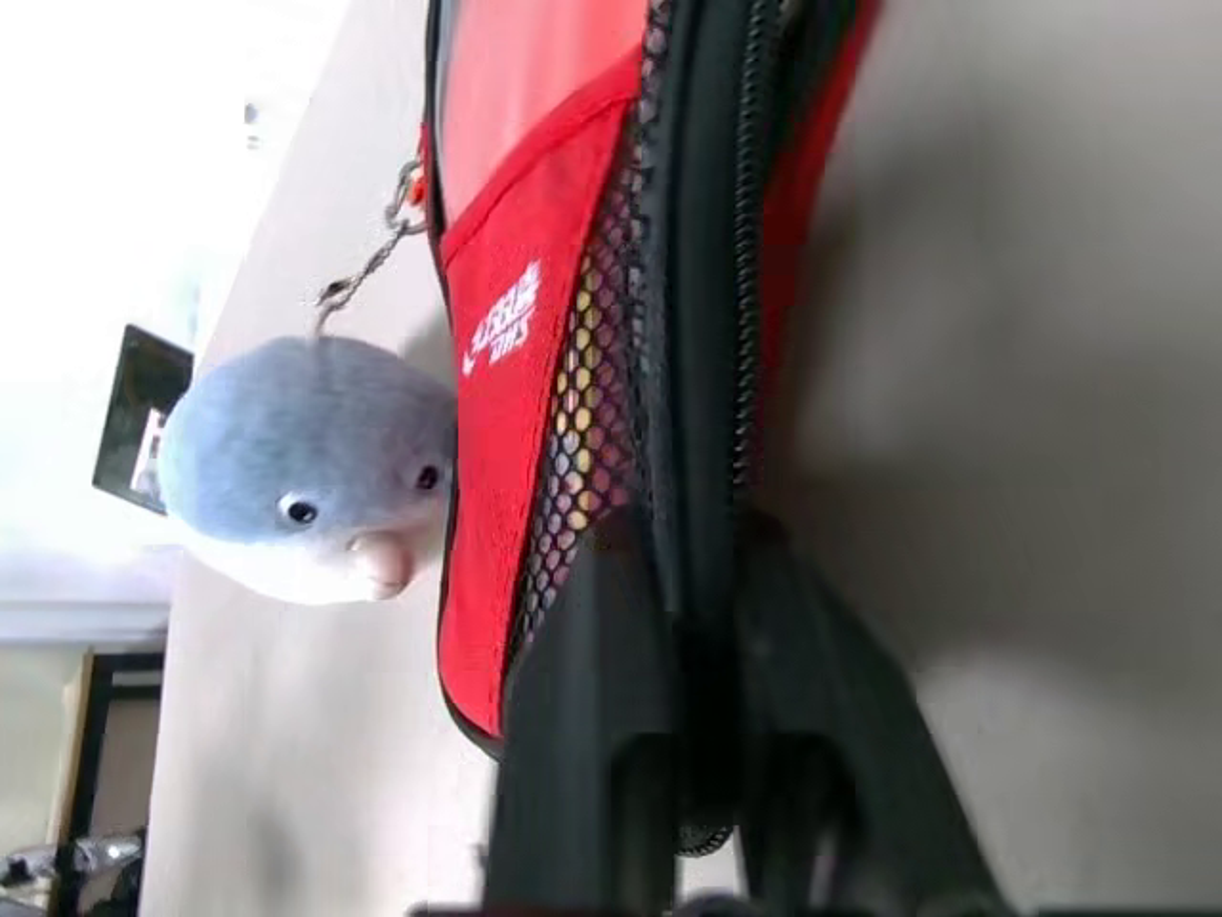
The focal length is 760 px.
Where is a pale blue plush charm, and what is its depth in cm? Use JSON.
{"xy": [308, 459], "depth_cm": 18.9}
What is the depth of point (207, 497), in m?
0.19
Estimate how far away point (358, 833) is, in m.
0.26
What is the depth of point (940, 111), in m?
0.11
